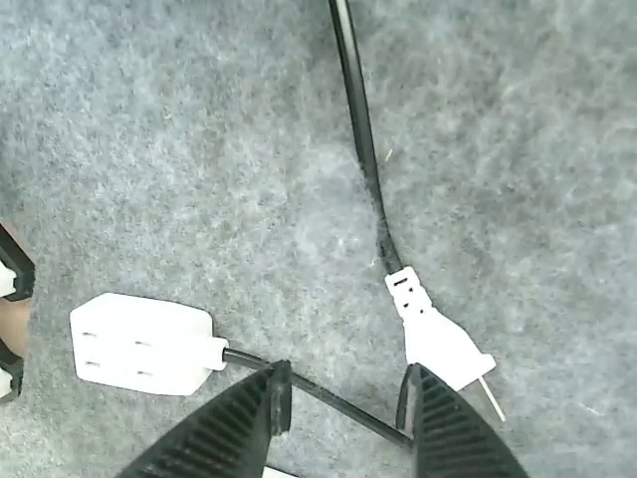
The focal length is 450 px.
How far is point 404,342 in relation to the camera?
0.509ft

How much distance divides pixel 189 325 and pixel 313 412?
0.06 meters

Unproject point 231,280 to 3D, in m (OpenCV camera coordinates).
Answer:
(-0.038, 0.016, 0.176)

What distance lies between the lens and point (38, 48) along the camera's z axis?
16.3cm

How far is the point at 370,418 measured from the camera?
175mm

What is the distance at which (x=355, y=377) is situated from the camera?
172 millimetres

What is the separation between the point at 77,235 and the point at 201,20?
11.5 centimetres

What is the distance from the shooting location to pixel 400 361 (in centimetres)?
16.1

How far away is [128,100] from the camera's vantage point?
158mm

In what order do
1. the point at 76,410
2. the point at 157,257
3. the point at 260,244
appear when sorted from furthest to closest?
the point at 76,410 → the point at 157,257 → the point at 260,244

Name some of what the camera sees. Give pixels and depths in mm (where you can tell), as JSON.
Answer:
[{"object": "grey carpet", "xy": [150, 119], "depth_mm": 158}, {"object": "white two-prong plug", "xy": [438, 344], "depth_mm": 147}, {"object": "white outlet socket", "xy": [140, 344]}]

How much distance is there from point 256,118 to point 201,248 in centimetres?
5.9

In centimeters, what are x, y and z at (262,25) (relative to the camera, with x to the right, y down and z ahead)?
(-1.9, -6.2, 13.0)

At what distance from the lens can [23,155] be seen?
0.621ft

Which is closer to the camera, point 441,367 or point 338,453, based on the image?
point 441,367

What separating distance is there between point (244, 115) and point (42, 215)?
0.390 ft

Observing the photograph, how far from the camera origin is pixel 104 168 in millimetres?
176
